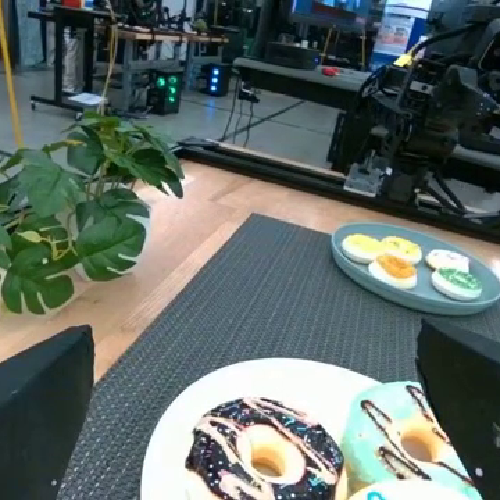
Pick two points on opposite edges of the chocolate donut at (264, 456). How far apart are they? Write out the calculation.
Actual size ≈ 7.7 cm
Edge pixels: (190, 449), (339, 449)
Size in pixels = 339 - 190 = 149 px
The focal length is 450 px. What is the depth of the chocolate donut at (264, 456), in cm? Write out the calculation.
Distance from the camera = focal length * actual size / size in pixels = 450 * 7.7 / 149 = 23.3 cm
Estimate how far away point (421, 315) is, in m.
0.443
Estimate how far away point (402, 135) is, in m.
0.656
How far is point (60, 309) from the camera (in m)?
0.363
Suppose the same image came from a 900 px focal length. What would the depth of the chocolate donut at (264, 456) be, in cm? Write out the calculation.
Distance from the camera = focal length * actual size / size in pixels = 900 * 7.7 / 149 = 46.5 cm
